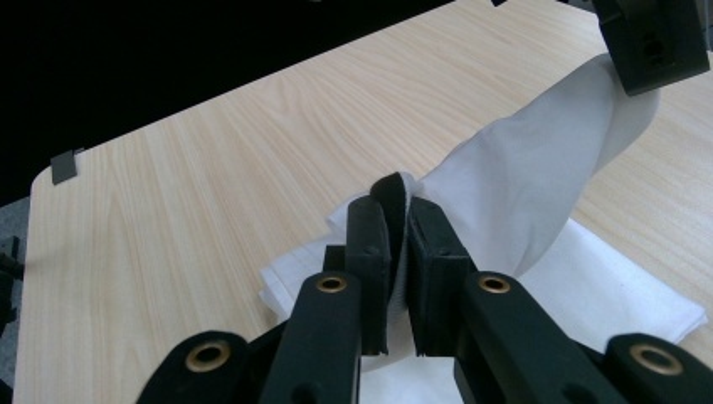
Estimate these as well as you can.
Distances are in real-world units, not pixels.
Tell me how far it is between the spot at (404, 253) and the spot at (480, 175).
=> Approximately 66mm
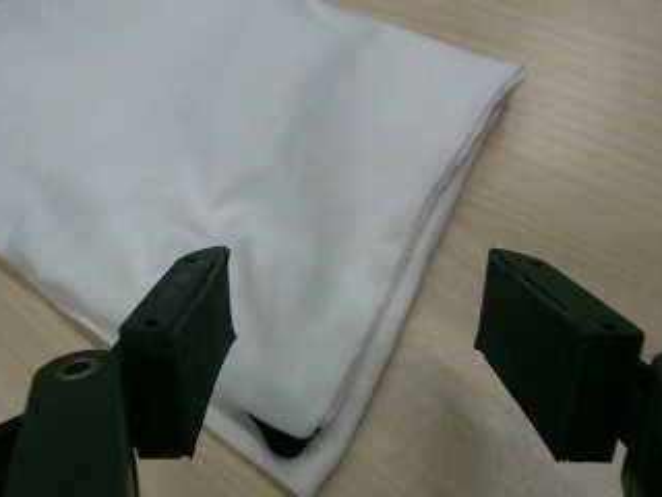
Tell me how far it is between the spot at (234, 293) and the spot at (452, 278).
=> Approximately 71mm
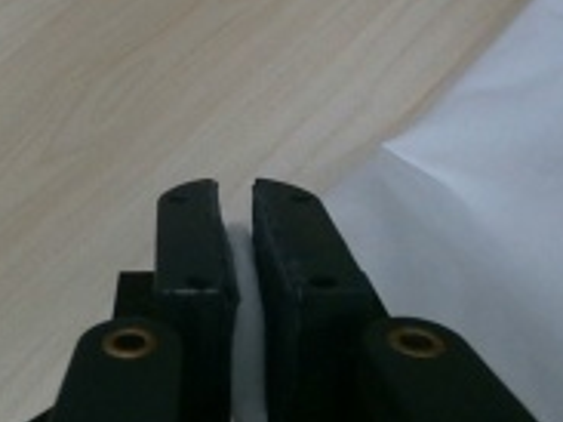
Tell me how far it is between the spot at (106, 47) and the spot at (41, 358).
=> Approximately 130mm
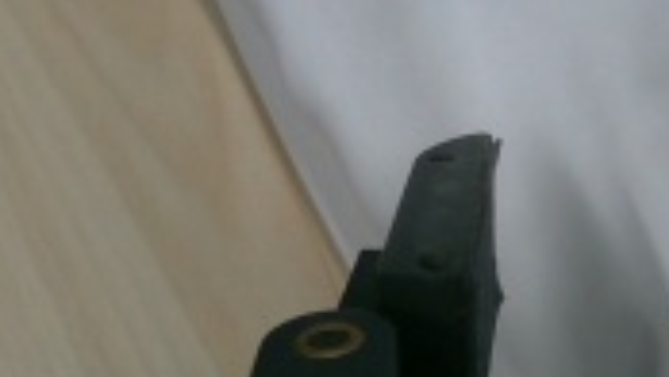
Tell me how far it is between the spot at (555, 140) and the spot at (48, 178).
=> Approximately 82mm
